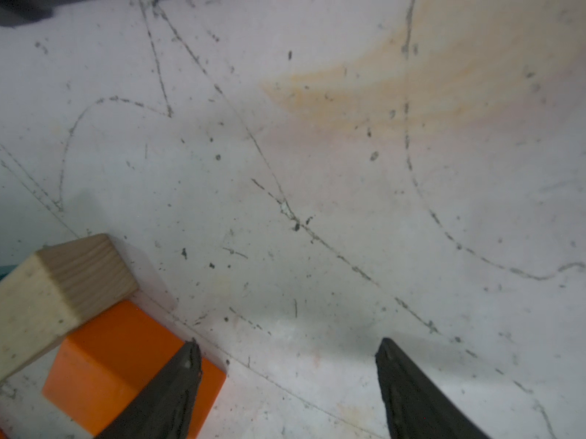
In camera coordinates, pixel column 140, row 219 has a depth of 11cm.
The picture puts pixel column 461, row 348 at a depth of 10cm.
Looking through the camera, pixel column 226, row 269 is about 11cm away.
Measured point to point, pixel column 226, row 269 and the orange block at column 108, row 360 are 5cm apart.
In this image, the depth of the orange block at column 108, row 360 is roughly 9cm.
